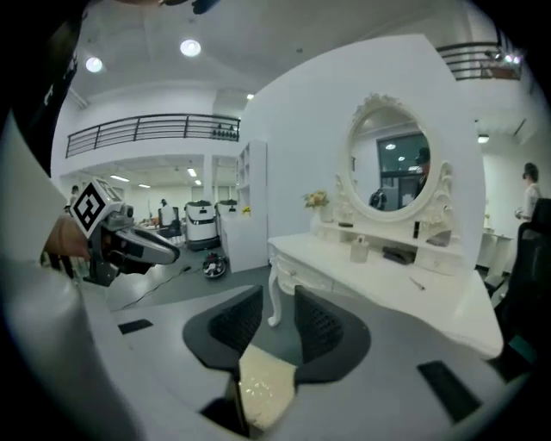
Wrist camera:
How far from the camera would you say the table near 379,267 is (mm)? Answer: 390 millimeters
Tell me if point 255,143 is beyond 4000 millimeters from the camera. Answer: nope
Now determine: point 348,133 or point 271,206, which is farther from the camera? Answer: point 271,206
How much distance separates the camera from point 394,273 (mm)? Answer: 329 millimeters
